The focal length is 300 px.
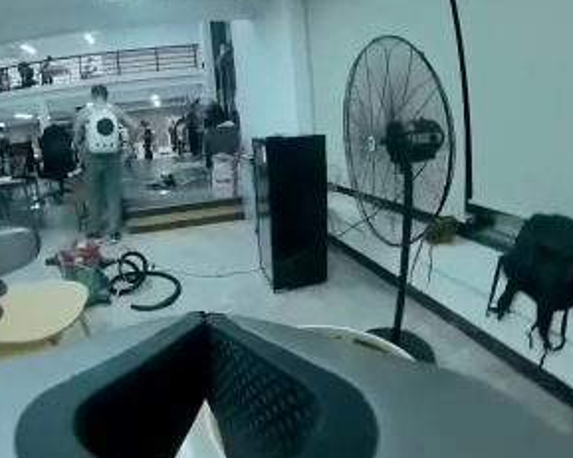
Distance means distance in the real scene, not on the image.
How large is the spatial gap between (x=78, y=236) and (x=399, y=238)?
3406mm

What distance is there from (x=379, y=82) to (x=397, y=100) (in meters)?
0.112

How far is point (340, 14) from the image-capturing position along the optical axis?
227.0cm

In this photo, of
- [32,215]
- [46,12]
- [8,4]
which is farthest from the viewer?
[32,215]

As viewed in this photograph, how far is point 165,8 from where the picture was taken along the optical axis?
3.060 meters

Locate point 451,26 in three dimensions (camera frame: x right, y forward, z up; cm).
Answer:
(101.2, 144.7, 108.6)

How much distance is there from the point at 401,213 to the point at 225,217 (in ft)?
8.877

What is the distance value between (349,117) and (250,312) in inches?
52.01

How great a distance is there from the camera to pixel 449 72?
158.5 centimetres

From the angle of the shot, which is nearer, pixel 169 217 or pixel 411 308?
pixel 411 308

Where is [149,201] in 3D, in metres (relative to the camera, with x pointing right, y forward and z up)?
(-1.858, 3.809, 0.343)

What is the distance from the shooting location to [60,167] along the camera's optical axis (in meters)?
3.587

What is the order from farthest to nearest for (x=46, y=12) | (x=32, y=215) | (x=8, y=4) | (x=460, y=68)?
(x=32, y=215) > (x=46, y=12) > (x=8, y=4) > (x=460, y=68)

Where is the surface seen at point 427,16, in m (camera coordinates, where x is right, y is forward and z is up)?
(0.943, 1.556, 1.238)

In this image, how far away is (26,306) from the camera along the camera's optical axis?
104.6 centimetres

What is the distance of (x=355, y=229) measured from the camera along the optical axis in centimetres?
254.7

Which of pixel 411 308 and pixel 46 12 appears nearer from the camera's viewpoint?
pixel 411 308

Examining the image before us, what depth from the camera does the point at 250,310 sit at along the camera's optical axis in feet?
6.510

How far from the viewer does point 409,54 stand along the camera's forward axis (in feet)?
2.977

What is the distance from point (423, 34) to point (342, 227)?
162.9cm

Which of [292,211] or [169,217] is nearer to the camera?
[292,211]

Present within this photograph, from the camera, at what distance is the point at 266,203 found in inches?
79.83

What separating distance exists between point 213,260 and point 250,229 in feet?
2.757
